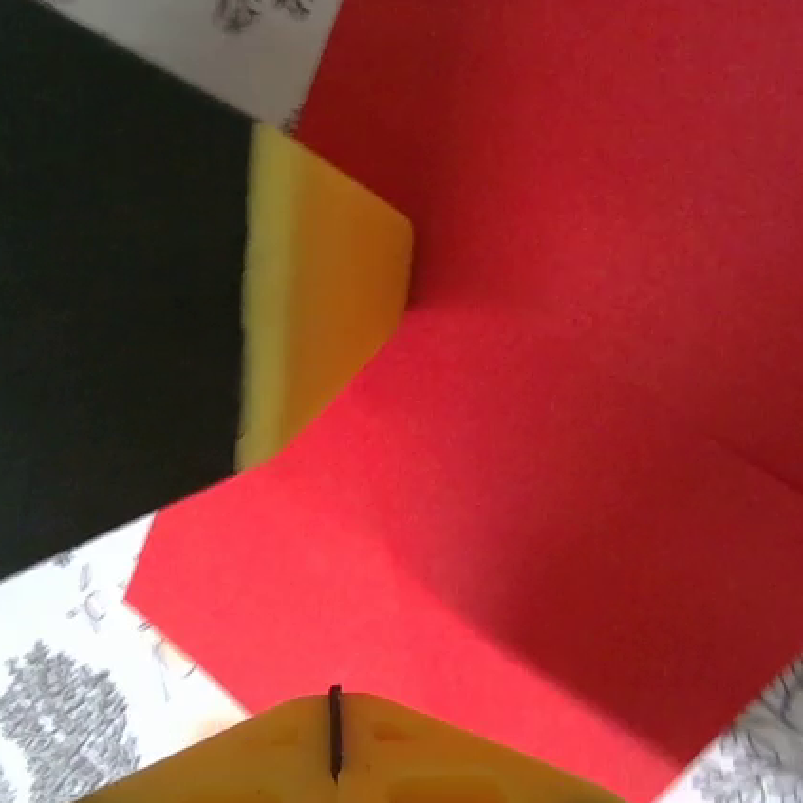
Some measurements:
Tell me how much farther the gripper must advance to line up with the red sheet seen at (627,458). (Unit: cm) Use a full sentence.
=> The red sheet seen at (627,458) lies ahead of the gripper tips, along the gripper axis, by 1.6 cm.
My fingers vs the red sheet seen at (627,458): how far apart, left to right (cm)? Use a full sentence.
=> The side-to-side move that centers the gripper on the red sheet seen at (627,458) is 3.8 cm to the right.
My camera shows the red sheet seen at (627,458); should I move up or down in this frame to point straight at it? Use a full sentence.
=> Seen from the hand camera, aiming at the red sheet seen at (627,458) calls for a shift up.
